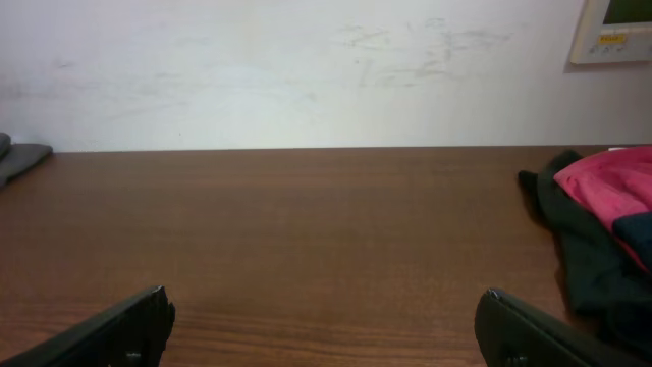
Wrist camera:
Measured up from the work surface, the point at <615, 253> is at 2.3 cm.
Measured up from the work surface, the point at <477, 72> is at 13.1 cm.
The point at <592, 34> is 18.4 cm above the work surface.
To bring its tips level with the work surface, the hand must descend 17.5 cm.
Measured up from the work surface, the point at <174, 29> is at 22.2 cm.
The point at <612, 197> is 3.5 cm above the work surface.
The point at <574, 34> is 18.5 cm above the work surface.
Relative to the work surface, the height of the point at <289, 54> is 17.2 cm.
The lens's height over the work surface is 25.2 cm.
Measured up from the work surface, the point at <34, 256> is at 0.0 cm.
